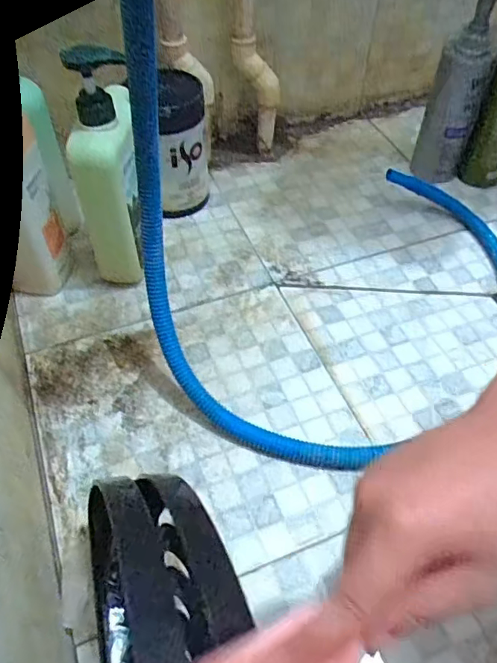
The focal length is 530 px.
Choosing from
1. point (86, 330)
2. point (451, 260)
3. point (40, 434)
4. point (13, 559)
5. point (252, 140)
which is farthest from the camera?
point (252, 140)

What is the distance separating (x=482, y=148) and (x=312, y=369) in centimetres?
44.3

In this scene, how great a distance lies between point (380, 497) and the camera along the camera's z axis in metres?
0.223

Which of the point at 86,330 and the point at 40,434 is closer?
the point at 40,434

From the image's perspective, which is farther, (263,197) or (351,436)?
(263,197)

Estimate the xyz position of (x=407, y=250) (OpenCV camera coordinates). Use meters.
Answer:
(0.210, -0.107, 0.694)

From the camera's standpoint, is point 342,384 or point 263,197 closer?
point 342,384

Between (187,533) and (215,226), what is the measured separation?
43.3 centimetres

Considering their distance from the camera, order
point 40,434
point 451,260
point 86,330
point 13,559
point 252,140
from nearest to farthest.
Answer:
point 13,559
point 40,434
point 86,330
point 451,260
point 252,140

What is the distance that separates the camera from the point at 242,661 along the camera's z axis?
194 millimetres

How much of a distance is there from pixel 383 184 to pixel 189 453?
0.485 meters

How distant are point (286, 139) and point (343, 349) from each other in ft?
1.295

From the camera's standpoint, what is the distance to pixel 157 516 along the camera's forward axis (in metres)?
0.386

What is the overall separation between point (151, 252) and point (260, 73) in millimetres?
365

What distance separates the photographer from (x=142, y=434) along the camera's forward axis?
0.521 metres

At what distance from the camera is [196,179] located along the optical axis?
0.687 metres

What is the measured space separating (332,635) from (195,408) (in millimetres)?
341

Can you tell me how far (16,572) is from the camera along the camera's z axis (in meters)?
0.328

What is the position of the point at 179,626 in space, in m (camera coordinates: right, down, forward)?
(-0.047, 0.199, 0.356)

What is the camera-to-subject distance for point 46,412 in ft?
1.751

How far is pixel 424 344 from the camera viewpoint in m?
0.599

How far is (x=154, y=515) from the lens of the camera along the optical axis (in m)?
0.387

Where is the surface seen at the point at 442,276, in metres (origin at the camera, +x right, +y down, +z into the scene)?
(0.248, -0.070, 0.675)
